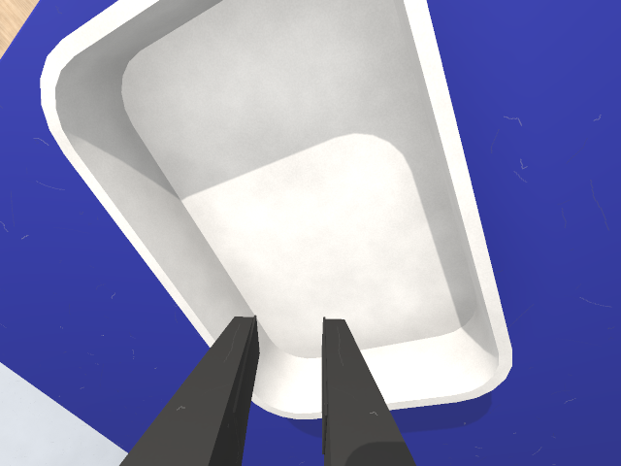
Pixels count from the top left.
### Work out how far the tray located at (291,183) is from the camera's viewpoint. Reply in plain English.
By my estimate, the tray located at (291,183) is 19.3 cm from the camera.

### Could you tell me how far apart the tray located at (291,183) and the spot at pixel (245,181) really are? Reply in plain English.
Between the tray located at (291,183) and the spot at pixel (245,181), the distance is 2.7 cm.

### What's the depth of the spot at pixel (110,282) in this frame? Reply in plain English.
The spot at pixel (110,282) appears at a camera distance of 25.9 cm.

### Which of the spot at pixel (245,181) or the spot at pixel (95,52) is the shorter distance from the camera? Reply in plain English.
When the spot at pixel (245,181) and the spot at pixel (95,52) are compared by distance to the camera, the closer is the spot at pixel (95,52).

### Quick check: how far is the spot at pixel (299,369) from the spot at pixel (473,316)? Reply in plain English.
The spot at pixel (473,316) lies at a distance from the spot at pixel (299,369) of about 12.5 cm.

